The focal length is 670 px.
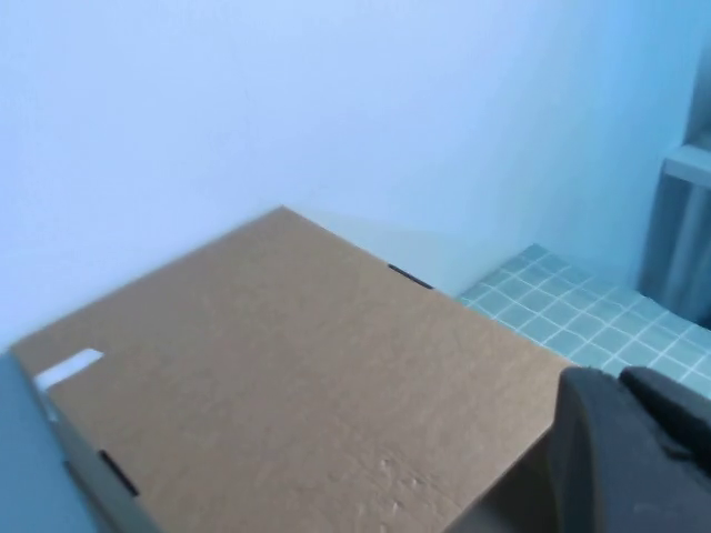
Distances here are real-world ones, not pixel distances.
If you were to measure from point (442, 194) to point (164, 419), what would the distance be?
1.504 ft

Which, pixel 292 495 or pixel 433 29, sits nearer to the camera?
pixel 292 495

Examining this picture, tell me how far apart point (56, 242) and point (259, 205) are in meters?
0.177

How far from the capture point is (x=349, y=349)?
1.565ft

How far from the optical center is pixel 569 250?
1083 mm

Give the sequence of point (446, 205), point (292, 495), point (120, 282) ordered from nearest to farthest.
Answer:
point (292, 495)
point (120, 282)
point (446, 205)

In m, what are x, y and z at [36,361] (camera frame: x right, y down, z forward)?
(-0.219, 0.061, 0.476)

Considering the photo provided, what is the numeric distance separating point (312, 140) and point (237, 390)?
0.846 feet

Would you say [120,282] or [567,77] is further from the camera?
[567,77]

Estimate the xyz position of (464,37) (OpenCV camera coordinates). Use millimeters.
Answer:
(117, -239, 679)

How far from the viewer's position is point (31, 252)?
0.480m

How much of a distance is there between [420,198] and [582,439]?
2.204 feet

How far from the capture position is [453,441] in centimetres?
41.1

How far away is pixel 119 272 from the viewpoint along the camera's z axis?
53.7 centimetres

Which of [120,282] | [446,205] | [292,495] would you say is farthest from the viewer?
[446,205]

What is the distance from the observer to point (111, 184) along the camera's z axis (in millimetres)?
496

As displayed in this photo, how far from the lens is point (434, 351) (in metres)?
0.472

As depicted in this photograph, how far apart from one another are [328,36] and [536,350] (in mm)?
307

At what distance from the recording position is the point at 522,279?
3.147 feet

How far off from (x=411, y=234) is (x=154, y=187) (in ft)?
1.121

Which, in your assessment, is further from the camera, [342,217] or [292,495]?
[342,217]

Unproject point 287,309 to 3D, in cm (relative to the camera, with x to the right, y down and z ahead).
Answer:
(-4.7, 2.6, 51.2)

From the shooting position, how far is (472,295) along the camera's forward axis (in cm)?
94.3
